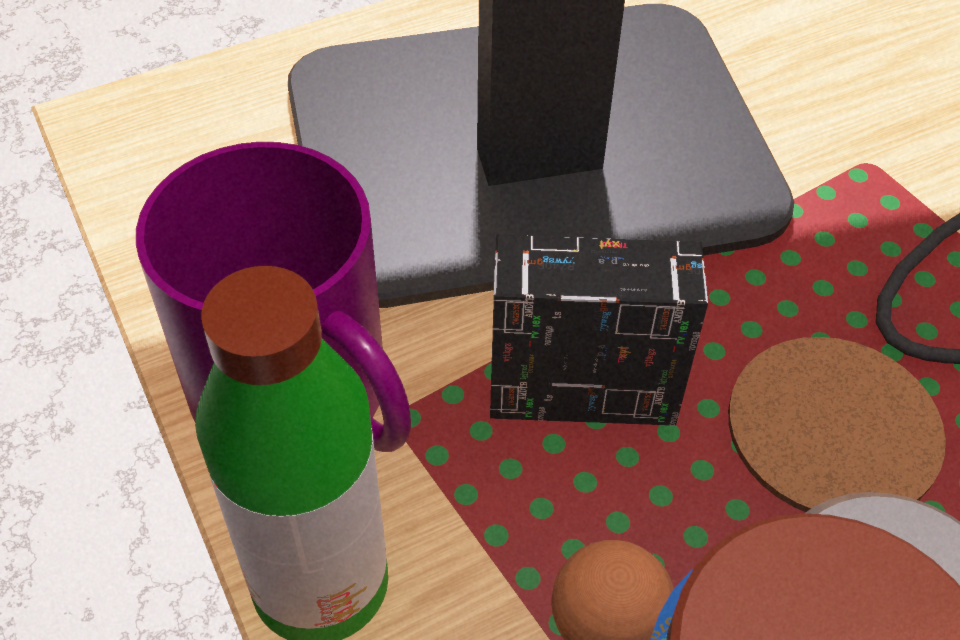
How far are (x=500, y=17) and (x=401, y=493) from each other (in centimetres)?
19.2

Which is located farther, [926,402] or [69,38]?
[69,38]

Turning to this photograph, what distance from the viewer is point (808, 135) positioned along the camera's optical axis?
1.913 ft

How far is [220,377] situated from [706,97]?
13.55 inches

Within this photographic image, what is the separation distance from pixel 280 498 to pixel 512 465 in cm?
14.8

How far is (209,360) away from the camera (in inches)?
16.32

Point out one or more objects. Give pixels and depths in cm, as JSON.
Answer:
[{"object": "ball", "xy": [610, 592], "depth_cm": 38.9}, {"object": "box", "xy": [594, 328], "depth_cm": 42.9}]

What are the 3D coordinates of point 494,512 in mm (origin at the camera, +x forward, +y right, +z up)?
(454, 6, -74)

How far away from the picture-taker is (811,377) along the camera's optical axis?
48.9cm

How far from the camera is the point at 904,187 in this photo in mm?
562

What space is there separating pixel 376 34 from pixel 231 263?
201mm

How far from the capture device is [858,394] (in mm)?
484

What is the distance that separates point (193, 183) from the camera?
43.7cm

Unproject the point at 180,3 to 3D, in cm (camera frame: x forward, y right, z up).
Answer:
(165.1, -41.9, 44.2)

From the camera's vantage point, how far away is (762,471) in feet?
1.514

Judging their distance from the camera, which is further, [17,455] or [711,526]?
[17,455]

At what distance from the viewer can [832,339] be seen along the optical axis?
0.501 meters

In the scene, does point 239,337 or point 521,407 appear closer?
point 239,337
